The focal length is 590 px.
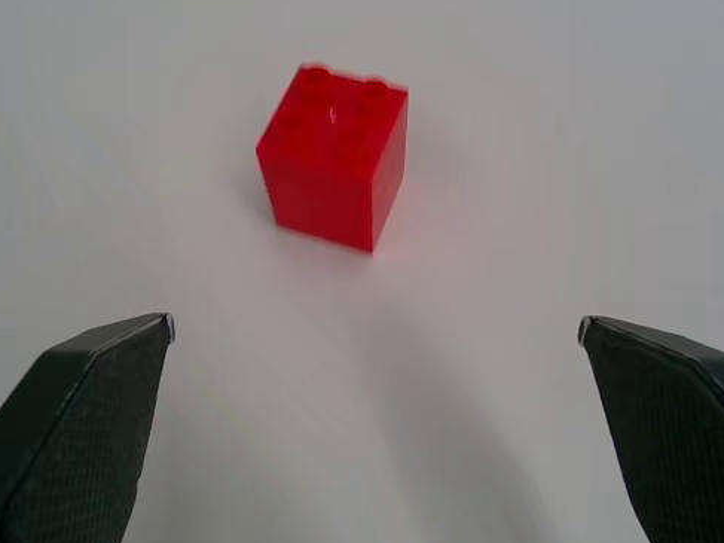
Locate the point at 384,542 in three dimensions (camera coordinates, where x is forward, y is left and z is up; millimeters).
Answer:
(128, -5, -59)

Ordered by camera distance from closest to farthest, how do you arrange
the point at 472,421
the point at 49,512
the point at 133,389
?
the point at 49,512, the point at 133,389, the point at 472,421

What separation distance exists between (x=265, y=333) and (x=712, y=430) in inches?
4.33

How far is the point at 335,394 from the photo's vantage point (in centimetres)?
14.6

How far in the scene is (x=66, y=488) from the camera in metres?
0.062

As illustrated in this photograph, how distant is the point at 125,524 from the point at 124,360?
2.4 cm

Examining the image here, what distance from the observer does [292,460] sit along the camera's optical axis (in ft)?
0.447

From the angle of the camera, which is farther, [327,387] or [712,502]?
[327,387]

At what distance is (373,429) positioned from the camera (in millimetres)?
141

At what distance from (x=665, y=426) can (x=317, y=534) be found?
80 mm

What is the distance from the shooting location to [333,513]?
0.428 ft

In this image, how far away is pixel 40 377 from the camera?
2.66 inches

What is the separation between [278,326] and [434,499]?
59 millimetres

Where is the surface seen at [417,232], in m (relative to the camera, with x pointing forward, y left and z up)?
(0.170, -0.016, 0.011)

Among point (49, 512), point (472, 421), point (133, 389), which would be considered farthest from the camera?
point (472, 421)

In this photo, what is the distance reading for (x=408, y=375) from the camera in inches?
5.81

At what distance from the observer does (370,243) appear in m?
0.164

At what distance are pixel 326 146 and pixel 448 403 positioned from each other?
0.229ft

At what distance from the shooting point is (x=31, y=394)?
6.5 cm

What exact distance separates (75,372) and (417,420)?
0.090 meters

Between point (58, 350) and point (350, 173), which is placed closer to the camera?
point (58, 350)

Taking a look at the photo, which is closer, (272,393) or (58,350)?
(58,350)

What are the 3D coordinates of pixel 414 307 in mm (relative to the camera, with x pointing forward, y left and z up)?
(158, -14, -10)
